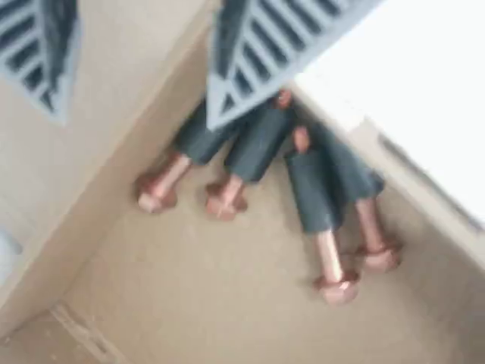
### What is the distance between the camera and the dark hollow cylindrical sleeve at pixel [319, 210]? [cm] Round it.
18 cm

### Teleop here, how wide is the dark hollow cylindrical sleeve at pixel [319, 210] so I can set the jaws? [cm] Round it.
2 cm

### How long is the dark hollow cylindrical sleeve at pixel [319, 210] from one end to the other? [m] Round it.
0.04 m

